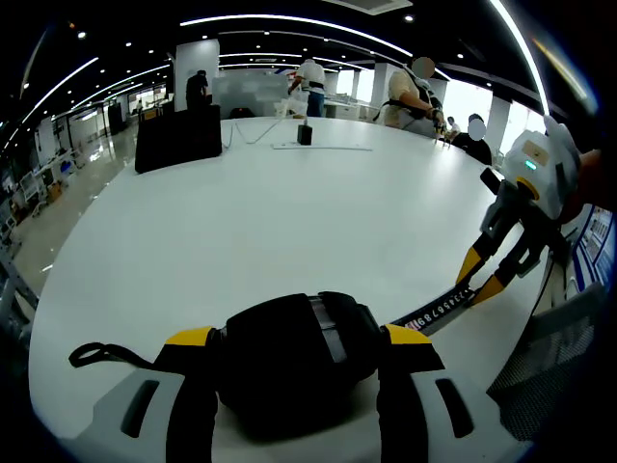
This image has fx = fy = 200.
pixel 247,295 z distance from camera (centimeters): 17.0
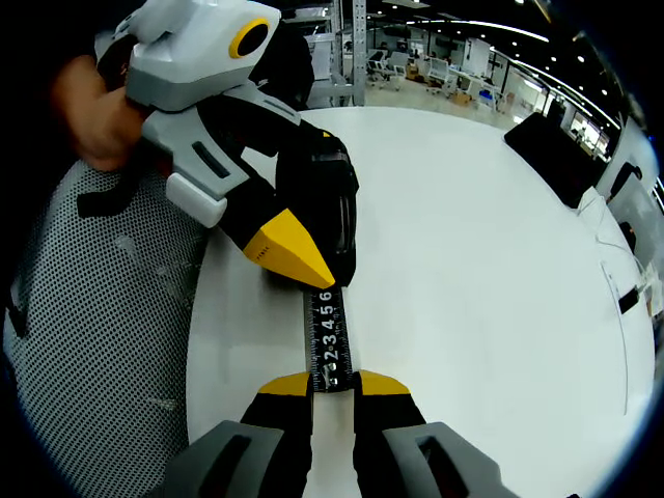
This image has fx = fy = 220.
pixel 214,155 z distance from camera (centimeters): 8.8
